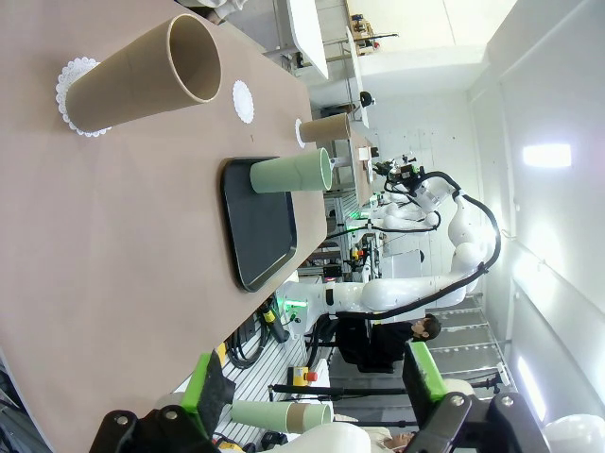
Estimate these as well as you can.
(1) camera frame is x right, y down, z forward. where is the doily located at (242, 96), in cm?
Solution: (-12.5, -29.0, 69.7)
